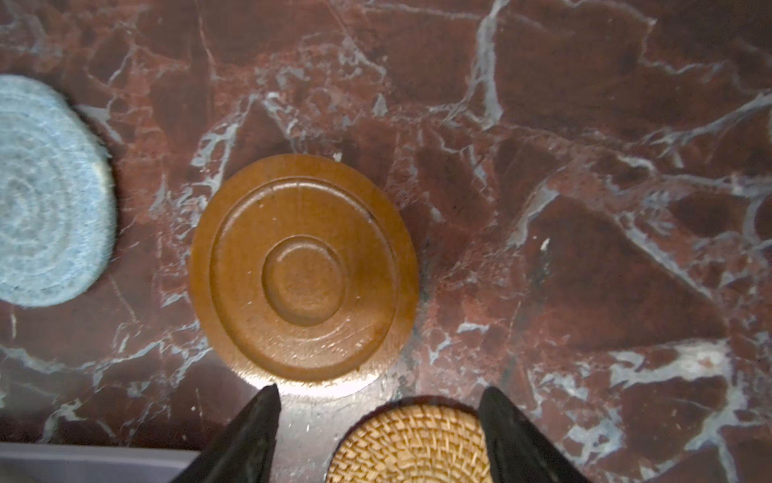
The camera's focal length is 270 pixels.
Could you tell me whether the amber would fit into a gap 7.2 in wide? (Y/N) Y
What's the camera's distance to the amber? 5.1 in
